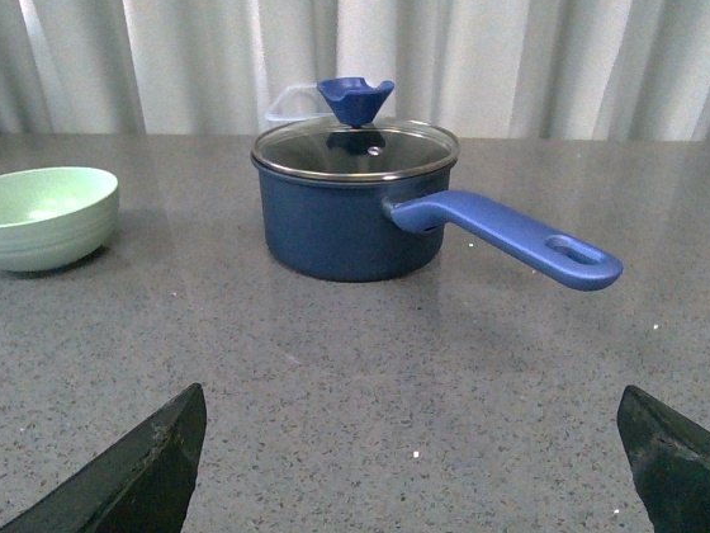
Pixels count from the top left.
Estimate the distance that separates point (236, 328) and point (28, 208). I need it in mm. ~268 mm
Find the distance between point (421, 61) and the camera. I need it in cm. ~75.3 cm
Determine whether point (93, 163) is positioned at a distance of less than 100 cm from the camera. yes
